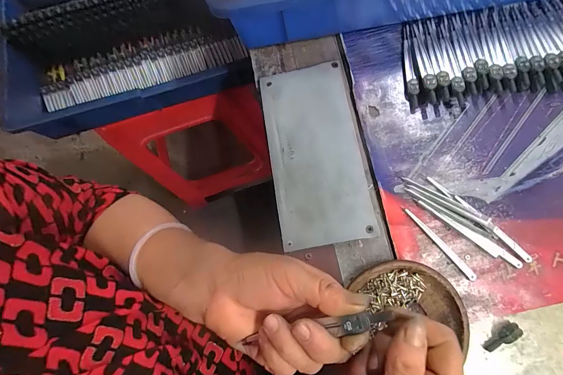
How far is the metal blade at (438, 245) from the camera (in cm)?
30.0
